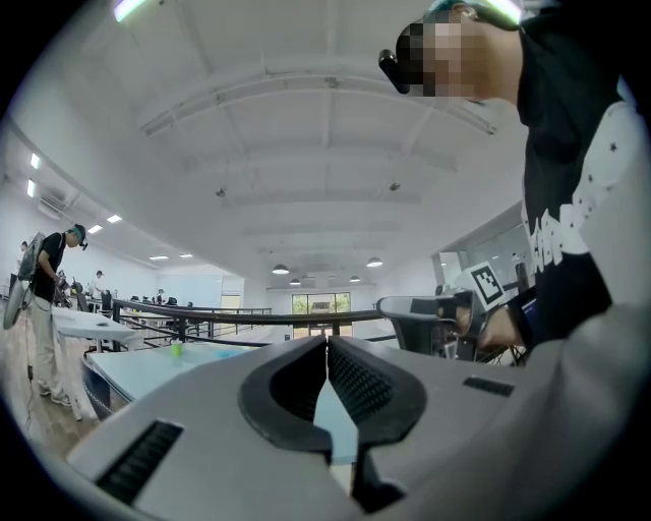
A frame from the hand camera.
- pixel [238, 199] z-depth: 358.8 centimetres
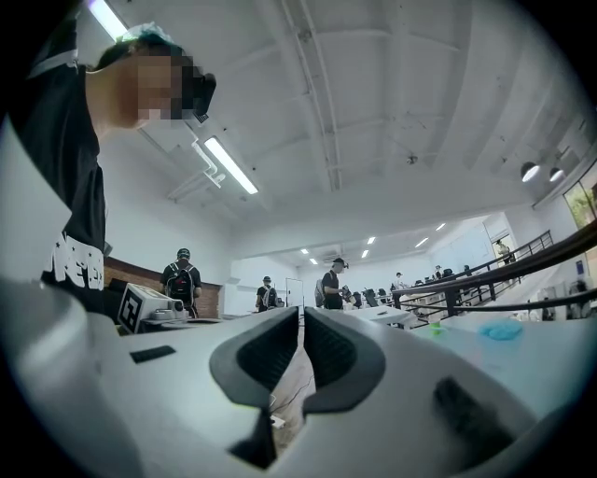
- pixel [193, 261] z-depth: 253.4 centimetres
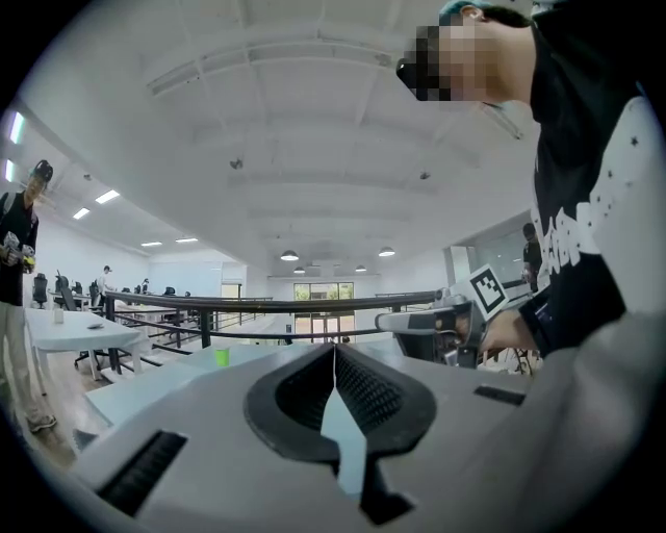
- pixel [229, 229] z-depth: 373.1 centimetres
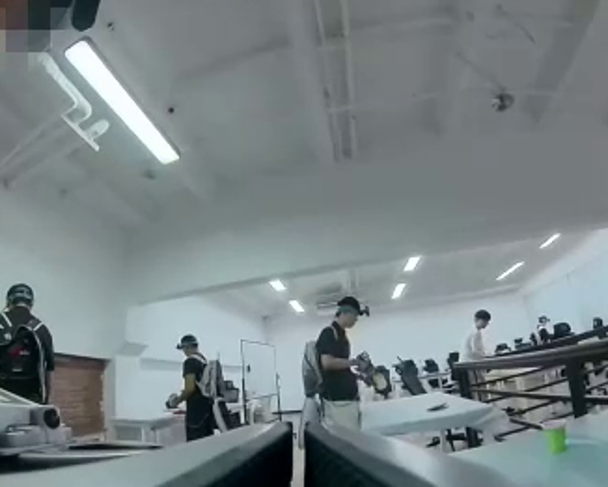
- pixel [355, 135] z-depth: 297.5 centimetres
